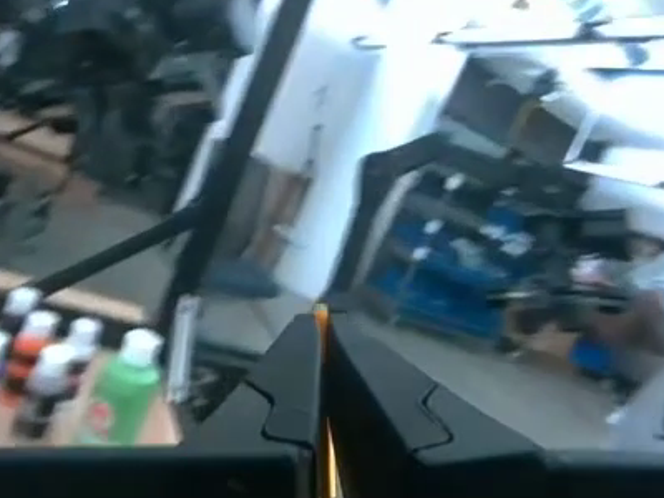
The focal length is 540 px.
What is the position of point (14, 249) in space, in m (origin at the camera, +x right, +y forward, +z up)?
(-1.809, 2.896, -0.005)

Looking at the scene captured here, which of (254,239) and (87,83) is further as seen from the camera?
(254,239)

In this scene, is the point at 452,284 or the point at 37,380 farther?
the point at 452,284

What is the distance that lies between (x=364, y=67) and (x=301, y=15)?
3997 millimetres

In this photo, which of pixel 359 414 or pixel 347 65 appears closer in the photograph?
pixel 359 414

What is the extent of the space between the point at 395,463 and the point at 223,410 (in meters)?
0.022

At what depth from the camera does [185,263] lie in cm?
75.7

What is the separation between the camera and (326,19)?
4405 mm

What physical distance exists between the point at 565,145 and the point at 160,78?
5.697 metres

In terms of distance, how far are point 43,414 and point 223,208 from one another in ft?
1.186

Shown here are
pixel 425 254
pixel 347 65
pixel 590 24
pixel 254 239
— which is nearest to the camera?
pixel 590 24

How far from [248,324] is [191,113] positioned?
304.4 centimetres

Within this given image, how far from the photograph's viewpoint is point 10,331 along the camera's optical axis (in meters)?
0.562

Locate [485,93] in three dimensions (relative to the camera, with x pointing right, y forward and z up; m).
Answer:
(1.469, 5.315, 1.501)

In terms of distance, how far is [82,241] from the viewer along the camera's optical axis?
3.506 meters

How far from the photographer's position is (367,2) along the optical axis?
14.576ft

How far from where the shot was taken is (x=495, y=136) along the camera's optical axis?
5.432 meters

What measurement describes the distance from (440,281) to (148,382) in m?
5.052

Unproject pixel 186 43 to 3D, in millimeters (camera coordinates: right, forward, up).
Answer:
(-134, 481, 189)

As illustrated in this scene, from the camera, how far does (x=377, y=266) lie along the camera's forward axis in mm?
5397

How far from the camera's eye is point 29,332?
1.722ft

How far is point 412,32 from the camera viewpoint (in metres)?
4.377

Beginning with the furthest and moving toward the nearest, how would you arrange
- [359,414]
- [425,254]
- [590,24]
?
[425,254] → [590,24] → [359,414]
